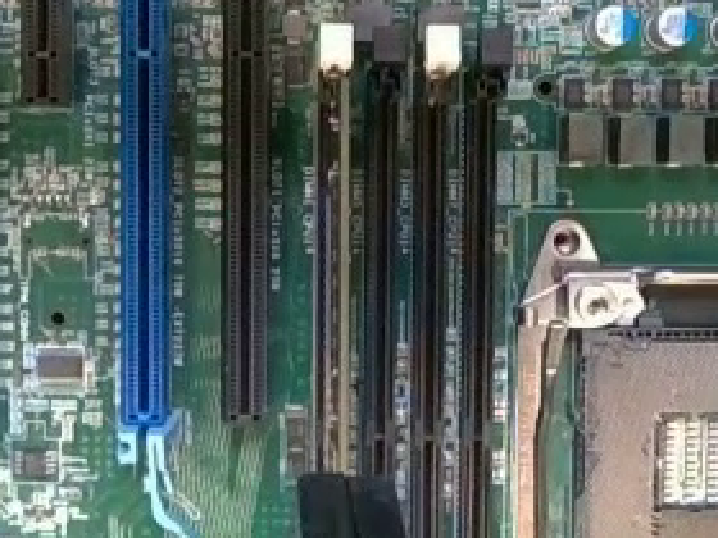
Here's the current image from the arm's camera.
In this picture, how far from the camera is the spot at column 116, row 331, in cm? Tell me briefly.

The spot at column 116, row 331 appears at a camera distance of 21.3cm.

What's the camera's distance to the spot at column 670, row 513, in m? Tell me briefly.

The distance from the camera to the spot at column 670, row 513 is 0.225m.

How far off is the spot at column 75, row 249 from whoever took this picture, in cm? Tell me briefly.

The spot at column 75, row 249 lies at roughly 21.0cm from the camera.

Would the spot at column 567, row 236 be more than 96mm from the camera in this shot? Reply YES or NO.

YES.

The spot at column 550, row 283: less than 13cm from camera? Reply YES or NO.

NO.

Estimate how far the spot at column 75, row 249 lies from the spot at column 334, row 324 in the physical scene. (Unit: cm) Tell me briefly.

The spot at column 334, row 324 and the spot at column 75, row 249 are 5.7cm apart.

